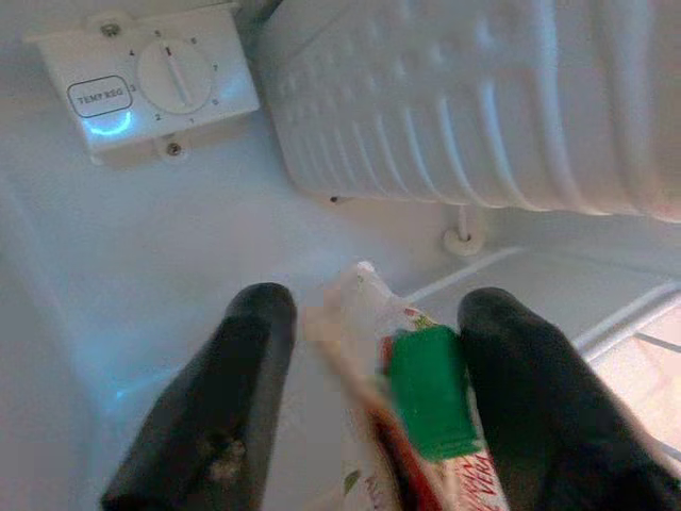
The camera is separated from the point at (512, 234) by thirty-six centimetres.
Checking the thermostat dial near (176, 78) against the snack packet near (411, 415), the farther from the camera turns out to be the thermostat dial.
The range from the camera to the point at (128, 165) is twenty-four centimetres.
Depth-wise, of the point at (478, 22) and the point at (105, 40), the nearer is the point at (478, 22).
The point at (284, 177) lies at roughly twenty-eight centimetres from the camera.
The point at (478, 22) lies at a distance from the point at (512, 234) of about twenty-nine centimetres.
